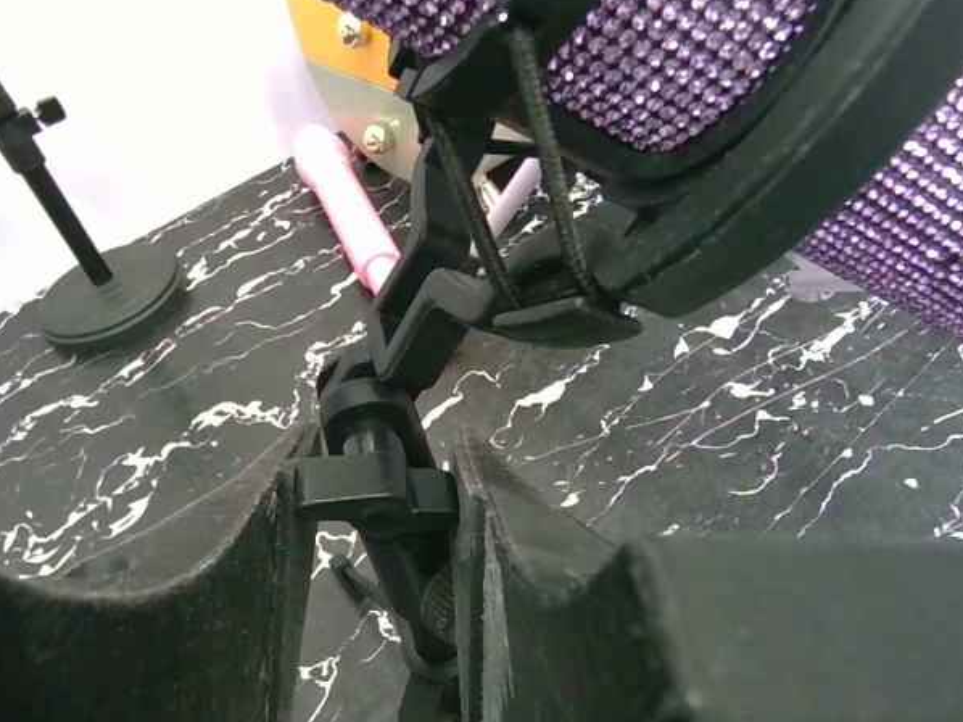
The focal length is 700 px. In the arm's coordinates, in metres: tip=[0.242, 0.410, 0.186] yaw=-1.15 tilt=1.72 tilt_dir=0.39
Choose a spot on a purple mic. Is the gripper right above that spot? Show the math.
Purple mic: at (710, 44)
Going straight down, the gripper lands at: (383, 439)
Gap right in the image ≈ 0.065 m
Gap up in the image ≈ 0.004 m
Image right, in the arm's axes = (cos(yaw), sin(yaw)) = (cos(-1.15), sin(-1.15)) = (0.408, -0.913)
Image up, in the arm's axes = (-sin(yaw), cos(yaw)) = (0.913, 0.408)
Move = gap right × image right + gap up × image up = 0.065 × (0.408, -0.913) + 0.004 × (0.913, 0.408) = (0.030, -0.058) m
New position = tip + move = (0.242, 0.410) + (0.030, -0.058) = (0.272, 0.352) m
Length of the move = √(0.030² + (-0.058)²) = 0.065 m
Lined up (within 0.02 m)? 0.065 ≥ 0.02, so no
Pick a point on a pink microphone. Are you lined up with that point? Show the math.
Pink microphone: at (321, 152)
Going straight down, the gripper lands at: (383, 439)
Gap right in the image ≈ -0.088 m
Gap up in the image ≈ 0.423 m
Image right, in the arm's axes = (cos(yaw), sin(yaw)) = (cos(-1.15), sin(-1.15)) = (0.408, -0.913)
Image up, in the arm's axes = (-sin(yaw), cos(yaw)) = (0.913, 0.408)
Move = gap right × image right + gap up × image up = -0.088 × (0.408, -0.913) + 0.423 × (0.913, 0.408) = (0.350, 0.253) m
New position = tip + move = (0.242, 0.410) + (0.350, 0.253) = (0.592, 0.663) m
Length of the move = √(0.350² + 0.253²) = 0.432 m
Lined up (within 0.02 m)? 0.432 ≥ 0.02, so no
